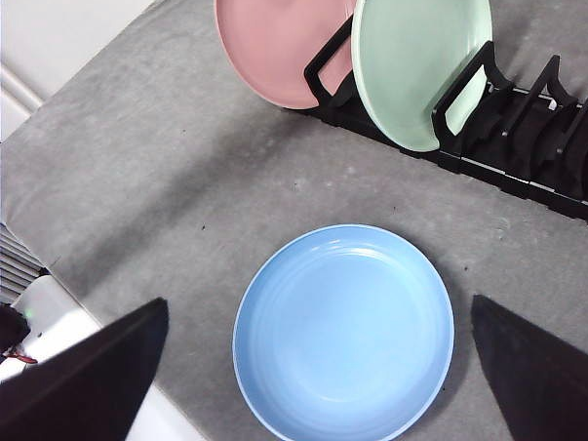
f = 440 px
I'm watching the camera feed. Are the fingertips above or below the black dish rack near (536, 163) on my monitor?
In the image, the fingertips are below the black dish rack near (536, 163).
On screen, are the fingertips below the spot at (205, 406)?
No.
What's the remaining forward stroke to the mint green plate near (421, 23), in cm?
About 36.5 centimeters.
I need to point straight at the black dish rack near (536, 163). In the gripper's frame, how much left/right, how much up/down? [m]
To center the black dish rack near (536, 163) on the tool axis, the gripper moves 0.203 meters to the right and 0.041 meters down.
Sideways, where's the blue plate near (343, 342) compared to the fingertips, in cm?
I'd say 2.1 centimeters to the right.
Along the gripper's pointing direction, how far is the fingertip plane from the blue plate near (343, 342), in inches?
Close to 8.6 inches.
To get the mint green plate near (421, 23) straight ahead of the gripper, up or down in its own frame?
In the gripper's frame, the vertical direction toward the mint green plate near (421, 23) is up.
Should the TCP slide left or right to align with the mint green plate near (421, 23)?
Right, as far as I can tell.
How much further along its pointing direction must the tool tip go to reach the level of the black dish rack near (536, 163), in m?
The black dish rack near (536, 163) is 0.295 meters ahead.
